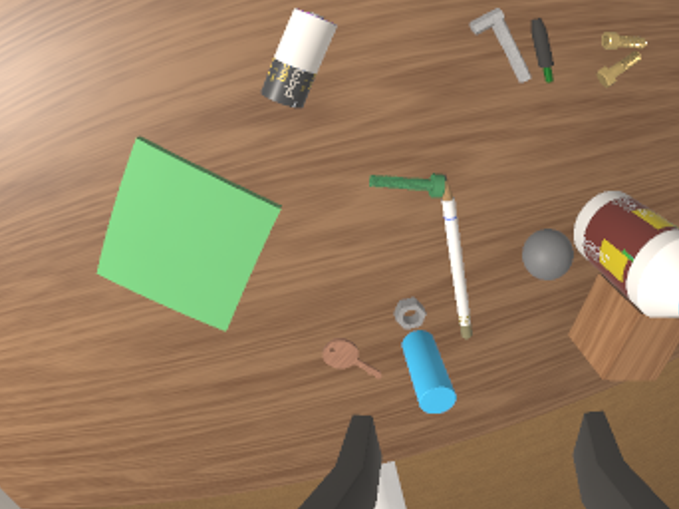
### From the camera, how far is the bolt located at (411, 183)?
about 11.3 in

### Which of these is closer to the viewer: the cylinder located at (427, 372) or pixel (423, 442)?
the cylinder located at (427, 372)

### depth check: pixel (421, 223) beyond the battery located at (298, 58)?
yes

